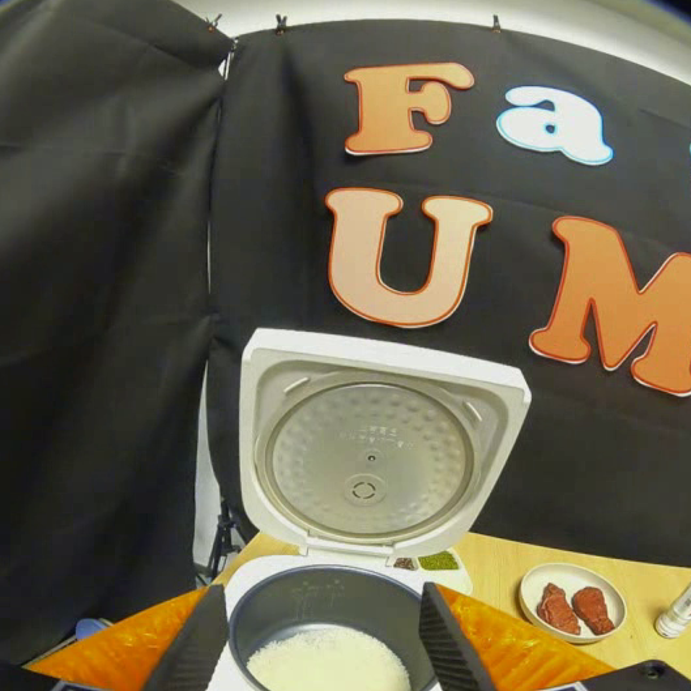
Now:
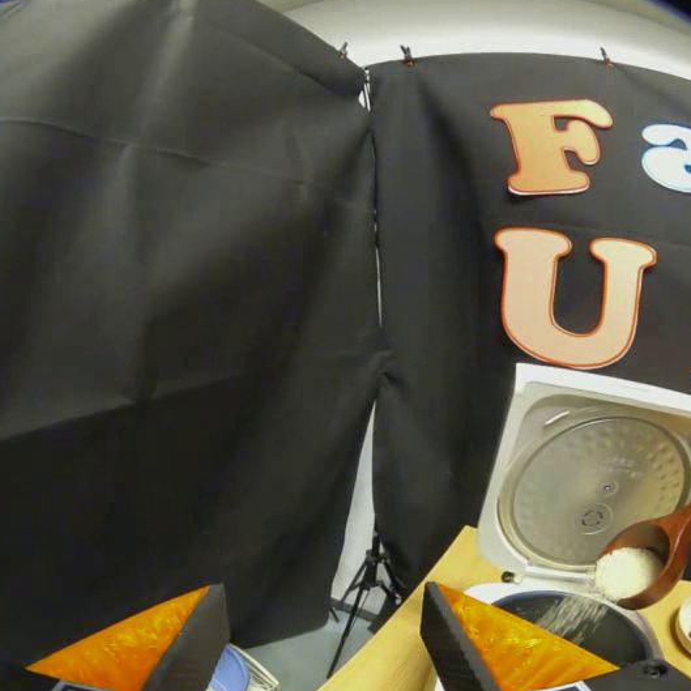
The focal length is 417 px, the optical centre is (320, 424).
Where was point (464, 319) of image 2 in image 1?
[295, 280]
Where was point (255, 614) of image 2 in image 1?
[114, 585]
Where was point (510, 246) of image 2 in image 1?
[339, 206]
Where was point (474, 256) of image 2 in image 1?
[308, 218]
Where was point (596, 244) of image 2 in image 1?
[428, 203]
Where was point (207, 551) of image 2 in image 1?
[40, 526]
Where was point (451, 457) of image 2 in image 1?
hidden
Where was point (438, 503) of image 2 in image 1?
hidden
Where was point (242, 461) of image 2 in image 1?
[63, 436]
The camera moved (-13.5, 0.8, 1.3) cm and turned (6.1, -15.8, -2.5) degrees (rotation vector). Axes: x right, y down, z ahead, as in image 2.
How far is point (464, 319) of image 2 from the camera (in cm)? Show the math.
Match in image 1: (295, 280)
Lens distortion: too large to triangulate
Estimated depth ≈ 92.3 cm
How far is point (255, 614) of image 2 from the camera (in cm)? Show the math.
Match in image 1: (114, 585)
Lens distortion: too large to triangulate
Estimated depth ≈ 103.4 cm
